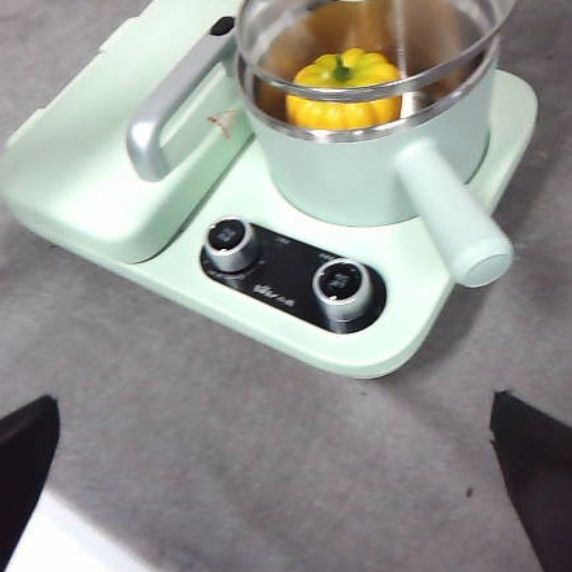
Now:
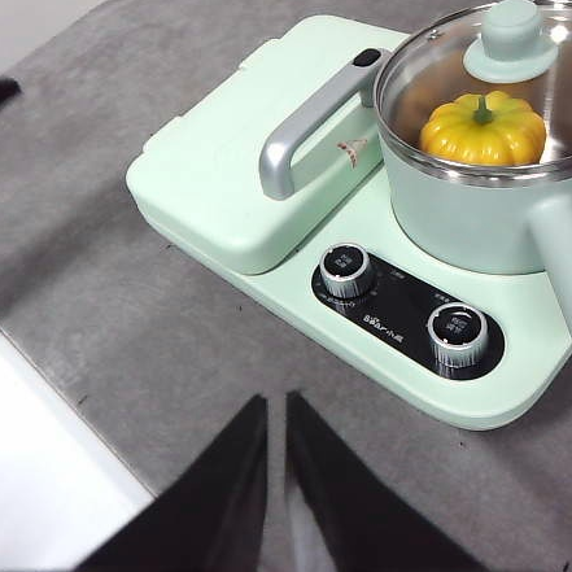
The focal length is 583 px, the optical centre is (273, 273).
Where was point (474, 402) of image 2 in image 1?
[367, 352]
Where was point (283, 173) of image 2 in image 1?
[154, 153]
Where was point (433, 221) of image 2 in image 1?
[307, 182]
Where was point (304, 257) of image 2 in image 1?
[189, 236]
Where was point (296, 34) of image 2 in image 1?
[154, 10]
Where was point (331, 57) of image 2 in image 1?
[190, 30]
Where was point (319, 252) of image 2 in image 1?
[204, 229]
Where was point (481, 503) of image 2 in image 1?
[388, 447]
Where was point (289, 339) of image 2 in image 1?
[189, 321]
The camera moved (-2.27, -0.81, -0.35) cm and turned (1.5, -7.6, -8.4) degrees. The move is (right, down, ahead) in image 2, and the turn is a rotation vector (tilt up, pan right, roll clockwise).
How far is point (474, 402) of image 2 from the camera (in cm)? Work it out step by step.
Same point in image 1: (367, 352)
Lens distortion: small
With the camera's turn undone = (367, 352) rotated by (-1.5, 7.6, 8.4) degrees = (435, 389)
Parallax in x = 435 - 474 = -39 px
Pixels from centre = 435 - 273 = 162 px
Depth = (focal length * move right - pixels from centre * move ahead) / parallax = (583 * (-2.27) - 162 * (-0.35)) / (-39) = (-1323.41 - (-56.7)) / (-39) = -1266.71 / (-39) = 32.5 cm
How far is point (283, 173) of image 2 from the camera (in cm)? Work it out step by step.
Same point in image 1: (154, 153)
Lens distortion: small
With the camera's turn undone = (154, 153) rotated by (-1.5, 7.6, 8.4) degrees = (250, 160)
Parallax in x = 250 - 283 = -33 px
Pixels from centre = 250 - 273 = -23 px
Depth = (focal length * move right - pixels from centre * move ahead) / parallax = (583 * (-2.27) - (-23) * (-0.35)) / (-33) = (-1323.41 - 8.05) / (-33) = -1331.46 / (-33) = 40.3 cm
